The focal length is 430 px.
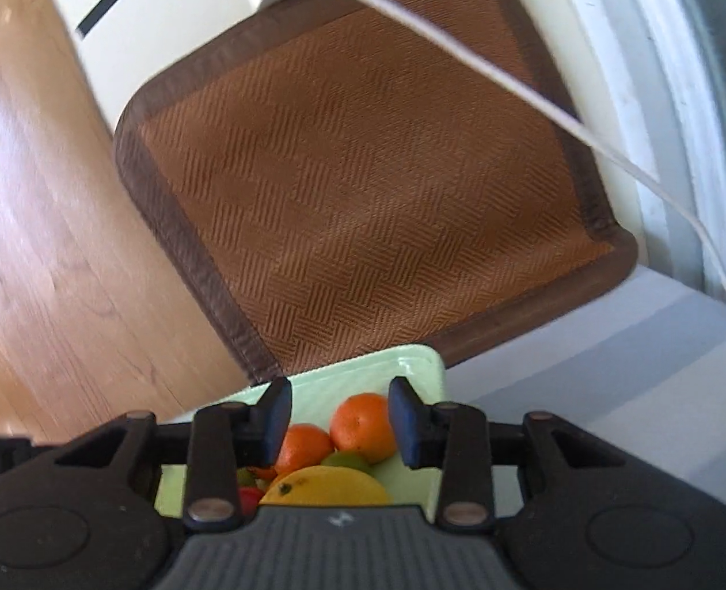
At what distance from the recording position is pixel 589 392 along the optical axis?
20.7cm

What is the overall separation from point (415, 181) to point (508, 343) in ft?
0.483

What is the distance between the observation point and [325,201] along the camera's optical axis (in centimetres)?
34.0

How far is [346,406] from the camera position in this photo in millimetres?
232

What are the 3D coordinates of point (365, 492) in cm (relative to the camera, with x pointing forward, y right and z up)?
(15.1, 0.1, -7.5)

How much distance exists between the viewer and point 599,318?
266mm

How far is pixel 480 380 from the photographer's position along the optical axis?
0.892ft

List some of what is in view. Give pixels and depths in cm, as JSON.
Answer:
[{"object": "yellow fruit", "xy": [326, 485], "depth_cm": 15.0}, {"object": "green fruit", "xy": [348, 457], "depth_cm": 20.5}]

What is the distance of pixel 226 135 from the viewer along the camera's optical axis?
30.9cm

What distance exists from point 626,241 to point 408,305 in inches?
8.15

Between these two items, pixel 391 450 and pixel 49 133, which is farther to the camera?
pixel 49 133

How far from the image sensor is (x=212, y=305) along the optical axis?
367mm

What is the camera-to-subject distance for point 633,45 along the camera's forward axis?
0.273 m

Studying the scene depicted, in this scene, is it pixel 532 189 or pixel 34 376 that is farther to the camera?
pixel 34 376

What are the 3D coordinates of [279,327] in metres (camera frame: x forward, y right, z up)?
(0.377, -0.074, -0.029)

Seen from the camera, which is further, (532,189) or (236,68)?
(532,189)

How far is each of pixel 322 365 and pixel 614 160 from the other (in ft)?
0.948

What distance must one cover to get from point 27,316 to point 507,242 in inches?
20.15
